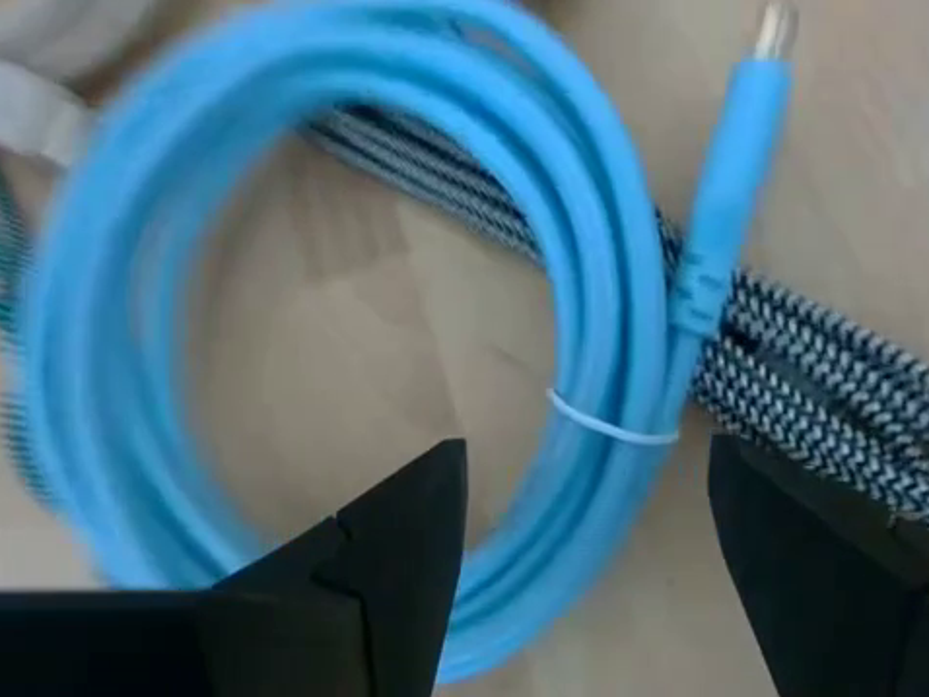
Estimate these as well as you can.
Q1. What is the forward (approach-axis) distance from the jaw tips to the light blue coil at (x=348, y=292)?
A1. ~0.048 metres

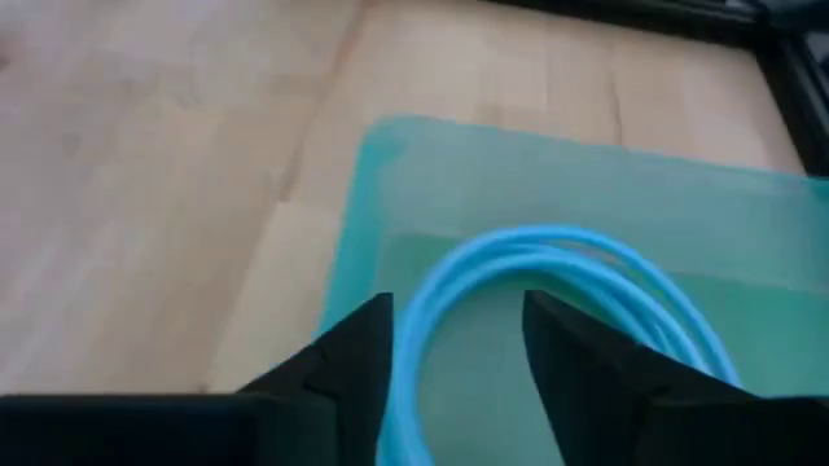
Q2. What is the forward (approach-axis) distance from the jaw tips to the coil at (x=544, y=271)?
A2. ~0.077 metres

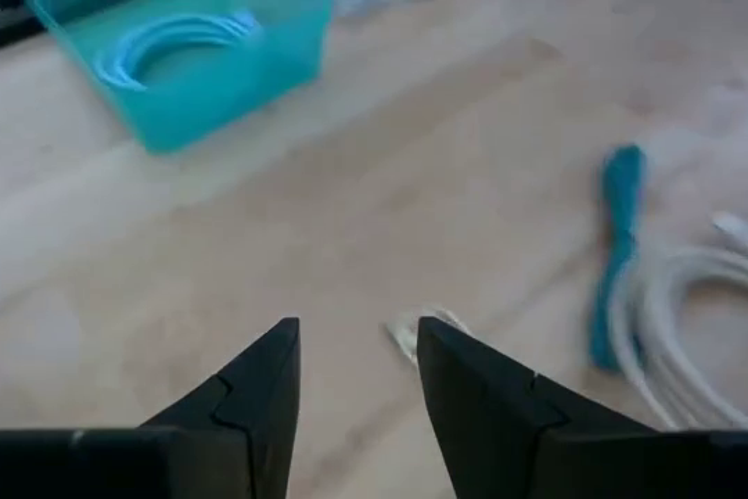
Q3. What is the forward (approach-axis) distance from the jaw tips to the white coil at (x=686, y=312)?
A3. ~0.133 metres

